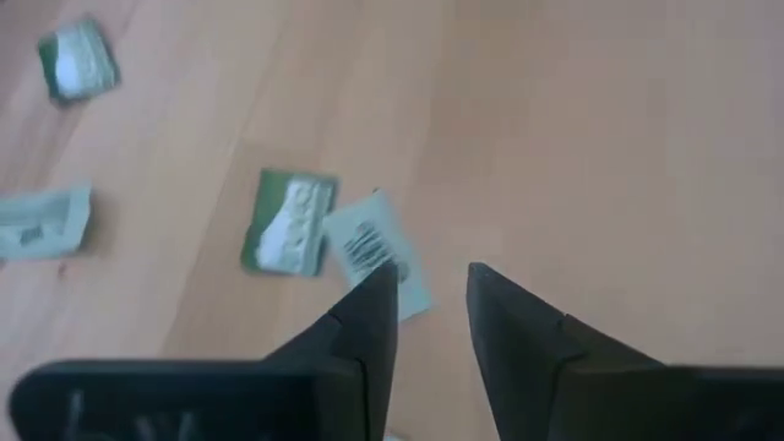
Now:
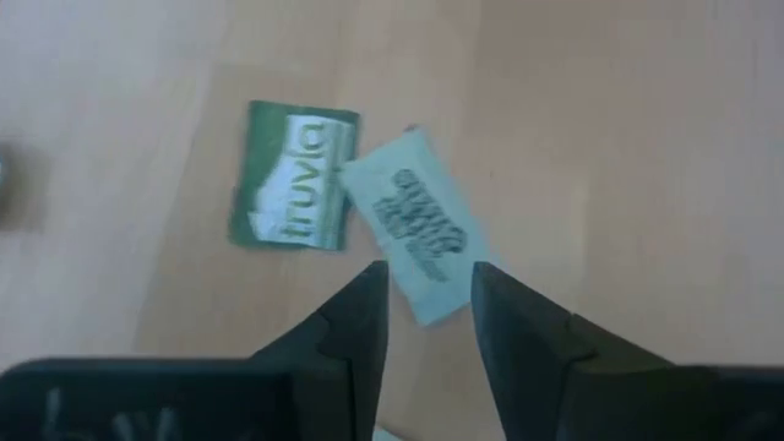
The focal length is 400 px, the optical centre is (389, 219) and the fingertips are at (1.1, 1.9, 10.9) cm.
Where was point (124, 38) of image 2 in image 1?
[177, 119]
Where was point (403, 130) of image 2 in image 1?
[371, 191]
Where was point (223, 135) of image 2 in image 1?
[241, 191]
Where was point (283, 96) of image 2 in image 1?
[285, 165]
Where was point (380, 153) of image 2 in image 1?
[350, 208]
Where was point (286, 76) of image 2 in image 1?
[288, 151]
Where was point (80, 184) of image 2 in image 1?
[139, 223]
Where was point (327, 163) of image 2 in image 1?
[312, 215]
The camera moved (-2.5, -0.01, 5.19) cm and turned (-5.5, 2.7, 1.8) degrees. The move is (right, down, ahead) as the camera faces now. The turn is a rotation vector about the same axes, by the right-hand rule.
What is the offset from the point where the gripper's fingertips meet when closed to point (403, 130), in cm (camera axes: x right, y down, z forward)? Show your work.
Same point in image 1: (371, 191)
Lens distortion: small
With the camera's turn undone = (371, 191) rotated by (5.5, -2.7, -1.8) degrees = (350, 153)
Disparity in x = 350 - 403 = -53 px
Pixels from centre = 350 - 389 = -39 px
Depth = (focal length * move right - pixels from centre * move ahead) / disparity = (400 * (-2.5) - (-39) * 5.19) / (-53) = (-1000 - (-202.41)) / (-53) = -797.59 / (-53) = 15.0 cm
Right of the camera = (x - centre x) * depth / focal length = (403 - 389) * 15.0 / 400 = 0.5 cm
Down from the camera = (y - centre y) * depth / focal length = (130 - 219) * 15.0 / 400 = -3.3 cm
From the fingertips = (right, down, depth) - fingertips = (0.5, -3.3, 15.0) - (1.1, 1.9, 10.9) = (-0.6, -5.2, 4.1) cm
If I closed now, would that point be between the fingertips? no
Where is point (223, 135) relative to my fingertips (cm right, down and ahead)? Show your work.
Same point in image 1: (241, 191)
Lens distortion: small
With the camera's turn undone = (241, 191) rotated by (5.5, -2.7, -1.8) degrees = (216, 156)
Disparity in y = 156 - 135 = 21 px
Pixels from centre = 156 - 219 = -63 px
Depth = (focal length * move down - pixels from centre * move ahead) / disparity = (400 * (-0.01) - (-63) * 5.19) / 21 = (-4 - (-326.97)) / 21 = 322.97 / 21 = 15.4 cm
Right of the camera = (x - centre x) * depth / focal length = (223 - 389) * 15.4 / 400 = -6.4 cm
Down from the camera = (y - centre y) * depth / focal length = (135 - 219) * 15.4 / 400 = -3.2 cm
From the fingertips = (right, down, depth) - fingertips = (-6.4, -3.2, 15.4) - (1.1, 1.9, 10.9) = (-7.5, -5.1, 4.5) cm
If I closed now, would that point be between the fingertips? no
